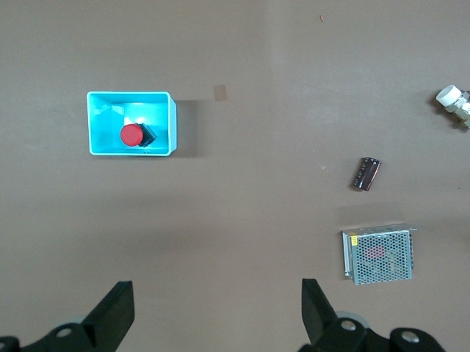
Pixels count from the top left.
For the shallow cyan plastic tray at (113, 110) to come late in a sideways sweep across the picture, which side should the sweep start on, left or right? right
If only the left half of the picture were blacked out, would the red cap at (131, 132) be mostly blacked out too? yes
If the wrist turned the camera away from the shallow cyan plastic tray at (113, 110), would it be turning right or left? right
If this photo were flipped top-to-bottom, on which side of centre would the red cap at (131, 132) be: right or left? left
